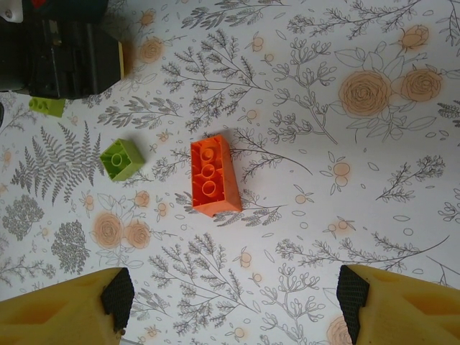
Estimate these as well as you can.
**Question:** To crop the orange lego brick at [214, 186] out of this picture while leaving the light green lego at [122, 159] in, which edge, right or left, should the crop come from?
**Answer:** Right

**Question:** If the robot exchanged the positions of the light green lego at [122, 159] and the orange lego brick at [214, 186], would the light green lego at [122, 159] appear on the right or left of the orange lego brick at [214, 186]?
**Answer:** Right

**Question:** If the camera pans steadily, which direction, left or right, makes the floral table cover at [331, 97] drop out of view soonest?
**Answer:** Left

